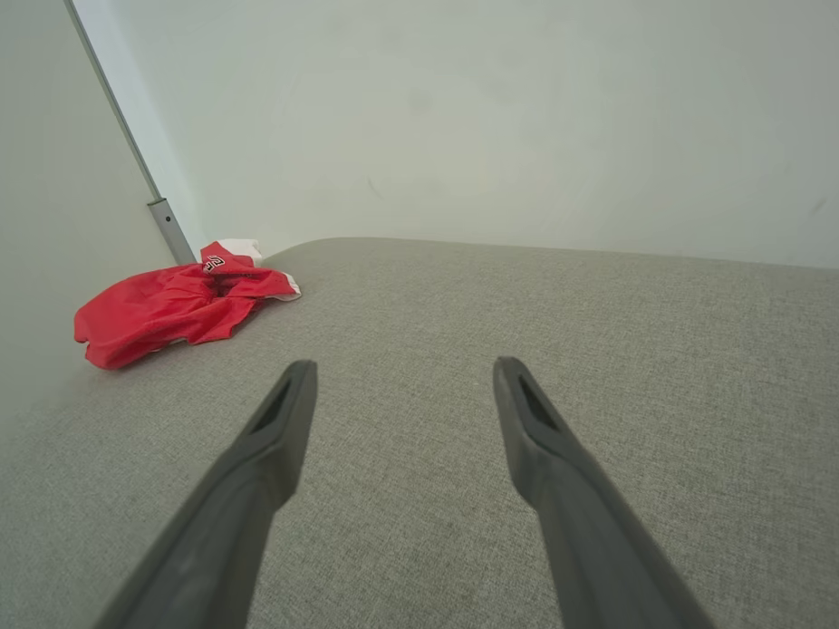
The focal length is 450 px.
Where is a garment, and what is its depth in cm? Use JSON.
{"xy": [171, 309], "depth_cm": 40.1}
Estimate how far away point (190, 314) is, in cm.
38.2
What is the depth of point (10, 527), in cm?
27.3
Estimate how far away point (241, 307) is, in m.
0.399
